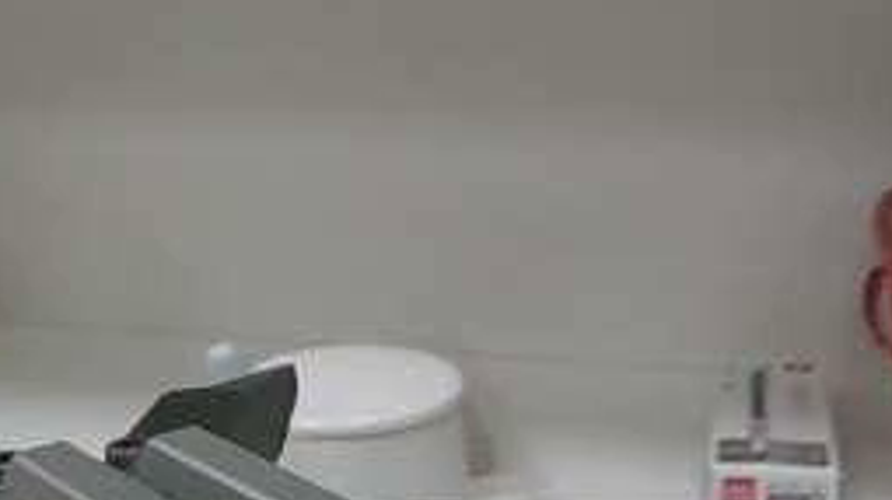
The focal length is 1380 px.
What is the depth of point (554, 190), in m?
0.796
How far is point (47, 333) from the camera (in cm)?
86.0
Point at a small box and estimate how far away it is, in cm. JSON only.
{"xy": [771, 452], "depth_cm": 61.9}
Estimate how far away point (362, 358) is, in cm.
53.0
